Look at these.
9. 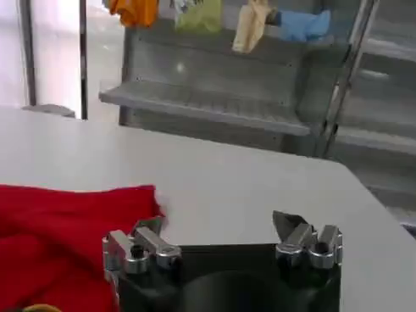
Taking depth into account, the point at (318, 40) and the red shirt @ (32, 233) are 108.0 centimeters apart.
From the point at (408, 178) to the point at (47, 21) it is 225.6 centimeters.
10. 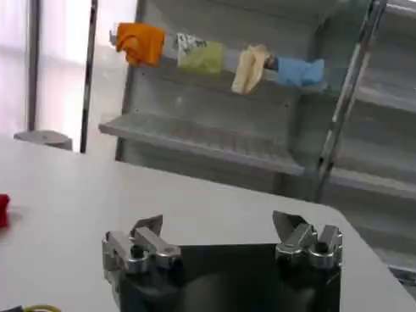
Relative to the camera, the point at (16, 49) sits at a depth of 176.6 centimeters.
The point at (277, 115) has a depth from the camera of 150.0 centimeters.
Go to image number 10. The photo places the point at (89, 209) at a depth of 45.5 centimeters.
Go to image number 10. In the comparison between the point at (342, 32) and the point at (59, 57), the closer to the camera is the point at (342, 32).
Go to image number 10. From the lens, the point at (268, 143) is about 148.9 centimeters away.
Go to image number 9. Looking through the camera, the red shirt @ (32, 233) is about 29.7 centimeters away.
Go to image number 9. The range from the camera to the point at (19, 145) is 50.1 centimeters.
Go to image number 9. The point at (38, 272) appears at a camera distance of 26.1 centimeters.
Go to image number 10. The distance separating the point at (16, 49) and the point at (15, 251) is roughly 189.1 centimeters.
